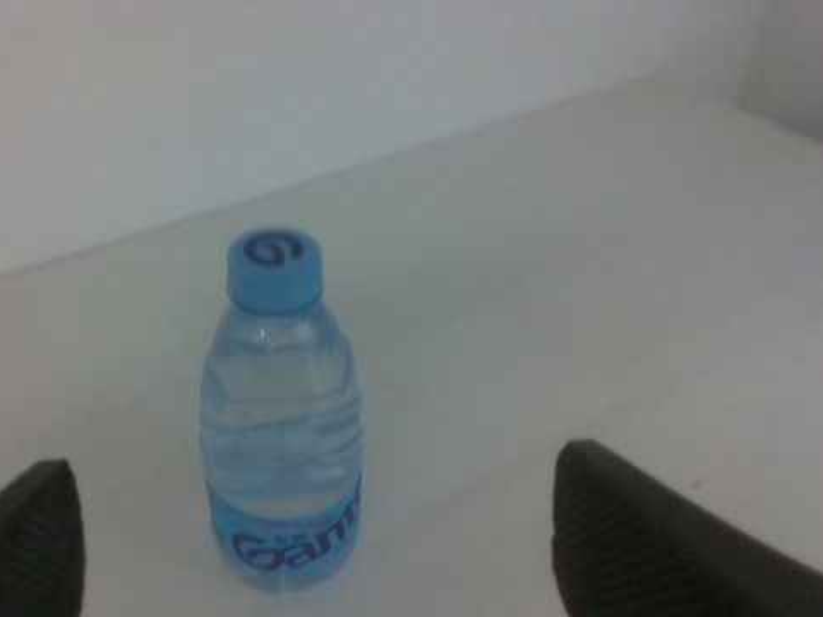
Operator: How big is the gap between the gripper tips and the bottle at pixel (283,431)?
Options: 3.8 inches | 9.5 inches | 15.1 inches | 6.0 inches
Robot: 6.0 inches
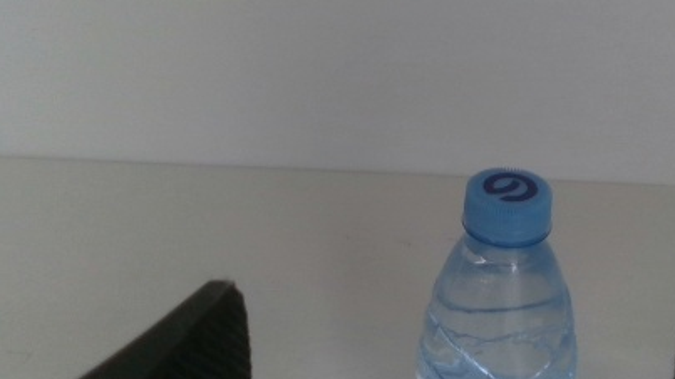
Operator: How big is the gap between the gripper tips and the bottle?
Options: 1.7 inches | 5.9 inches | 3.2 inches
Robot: 5.9 inches
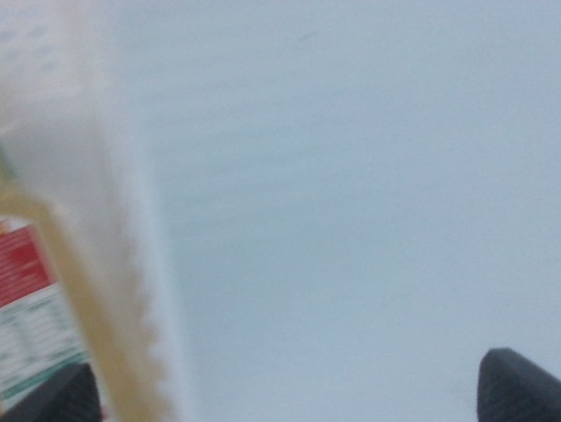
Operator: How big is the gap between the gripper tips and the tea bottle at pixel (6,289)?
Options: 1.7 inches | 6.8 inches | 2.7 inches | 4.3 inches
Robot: 6.8 inches
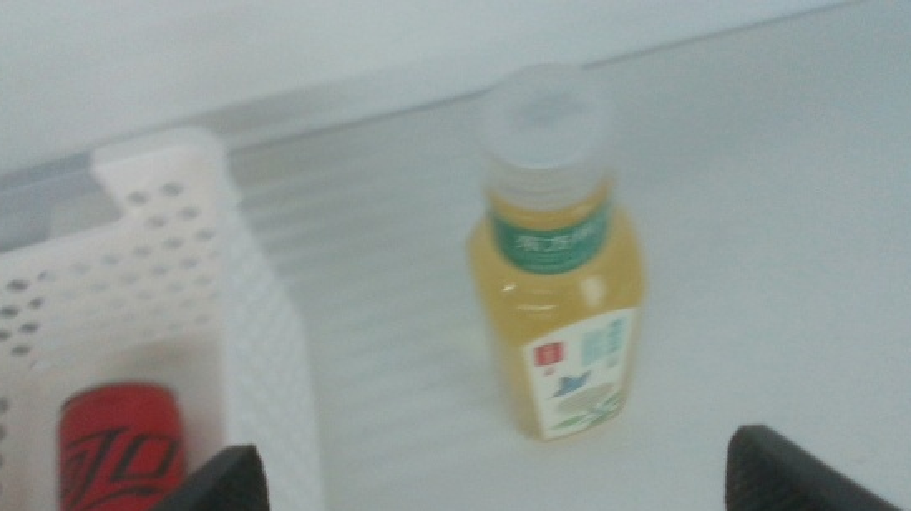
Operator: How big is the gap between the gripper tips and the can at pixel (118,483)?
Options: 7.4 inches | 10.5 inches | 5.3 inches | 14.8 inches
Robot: 10.5 inches
